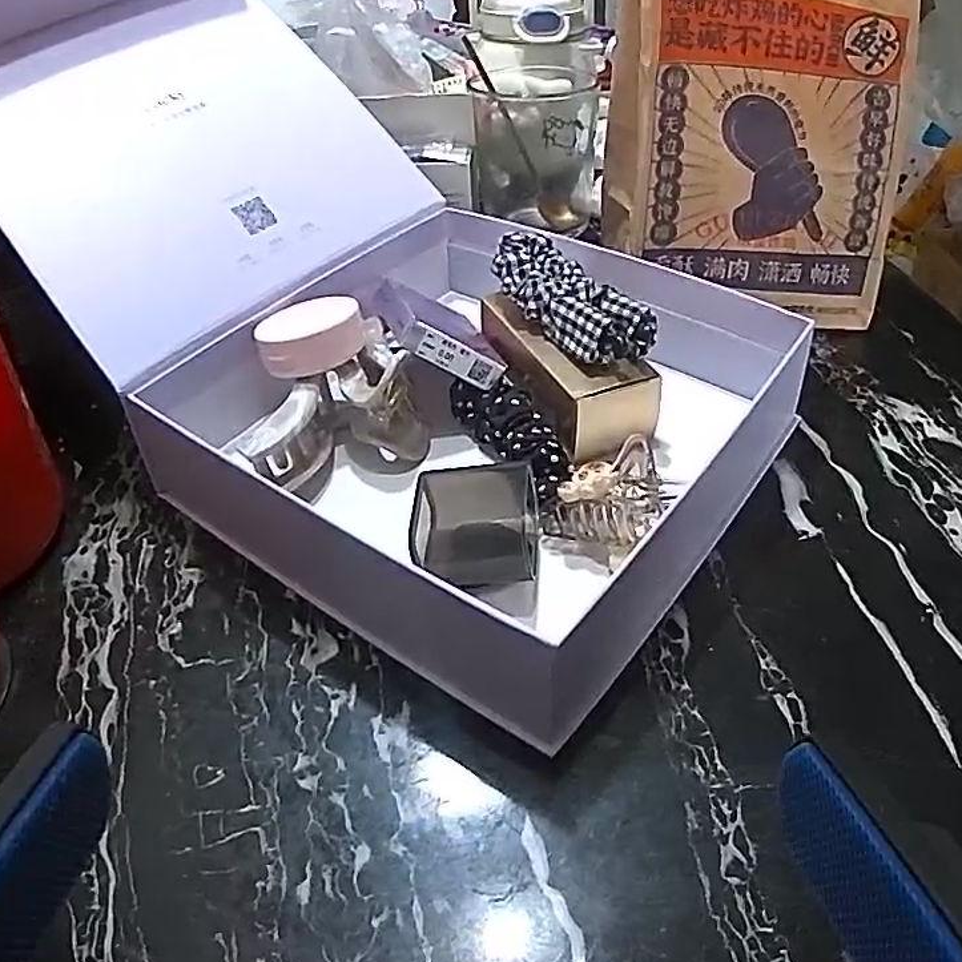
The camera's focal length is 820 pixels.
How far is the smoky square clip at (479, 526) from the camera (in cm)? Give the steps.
True size ~ 4.8 cm
Endpoints: (409, 529), (538, 524)
Size in pixels = sqrt((538 - 409)**2 + (529 - 524)**2) = 129 px
Depth = focal length * true size / size in pixels = 820 * 4.8 / 129 = 30.5 cm
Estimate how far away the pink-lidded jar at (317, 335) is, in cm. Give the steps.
True size ~ 4.9 cm
Endpoints: (258, 355), (363, 320)
Size in pixels = sqrt((363 - 258)**2 + (355 - 320)**2) = 111 px
Depth = focal length * true size / size in pixels = 820 * 4.9 / 111 = 36.2 cm
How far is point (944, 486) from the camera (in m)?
0.339
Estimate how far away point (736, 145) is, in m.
0.371
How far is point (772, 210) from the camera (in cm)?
39.0
